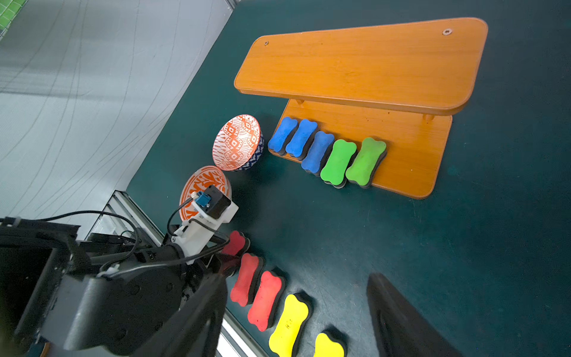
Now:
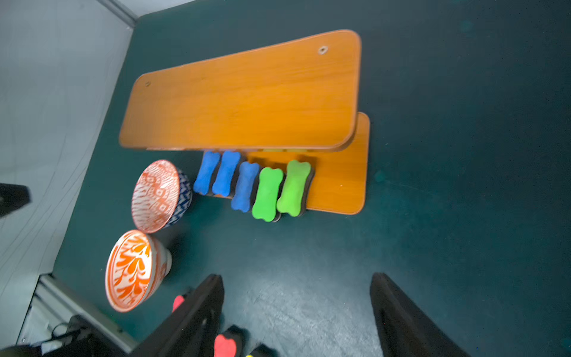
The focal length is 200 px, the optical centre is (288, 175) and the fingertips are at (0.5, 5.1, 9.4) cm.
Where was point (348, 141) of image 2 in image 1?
[462, 105]
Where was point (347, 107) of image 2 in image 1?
[465, 78]
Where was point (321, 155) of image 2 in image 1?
[397, 139]
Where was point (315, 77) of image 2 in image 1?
[436, 52]
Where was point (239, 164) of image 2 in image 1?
[315, 132]
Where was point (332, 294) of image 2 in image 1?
[380, 265]
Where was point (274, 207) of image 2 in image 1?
[342, 173]
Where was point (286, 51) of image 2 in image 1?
[409, 29]
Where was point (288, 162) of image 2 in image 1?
[363, 138]
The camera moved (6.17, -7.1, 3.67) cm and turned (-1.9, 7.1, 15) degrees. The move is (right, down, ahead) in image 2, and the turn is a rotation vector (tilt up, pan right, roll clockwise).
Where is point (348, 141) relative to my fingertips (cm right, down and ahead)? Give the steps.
In image 1: (462, 105)
Lens distortion: small
Corrected for the turn = (462, 105) rotated by (1.9, -7.1, -15) degrees = (403, 67)
Parallax in y = 67 - 141 = -74 px
Pixels from centre = 67 - 175 = -108 px
Depth = (focal length × move down - pixels from centre × move ahead) / parallax = (200 × (-7.1) - (-108) × 3.67) / (-74) = (-1420 - (-396.36)) / (-74) = -1023.64 / (-74) = 13.8 cm
Right of the camera ≈ 4.1 cm
Down from the camera ≈ -2.2 cm
From the fingertips = (right, down, depth) - fingertips = (4.1, -2.2, 13.8) - (0.5, 5.1, 9.4) = (3.6, -7.3, 4.4) cm
Would closing now pinch that exact spot? no
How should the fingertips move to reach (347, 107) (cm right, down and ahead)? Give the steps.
In image 1: (465, 78)
Lens distortion: small
Corrected for the turn = (465, 78) rotated by (1.9, -7.1, -15) degrees = (399, 42)
Parallax in y = 42 - 107 = -65 px
Pixels from centre = 42 - 175 = -133 px
Depth = (focal length × move down - pixels from centre × move ahead) / parallax = (200 × (-7.1) - (-133) × 3.67) / (-65) = (-1420 - (-488.11)) / (-65) = -931.89 / (-65) = 14.3 cm
Right of the camera ≈ 4.2 cm
Down from the camera ≈ -4.5 cm
From the fingertips = (right, down, depth) - fingertips = (4.2, -4.5, 14.3) - (0.5, 5.1, 9.4) = (3.7, -9.6, 4.9) cm
Would closing now pinch that exact spot? no
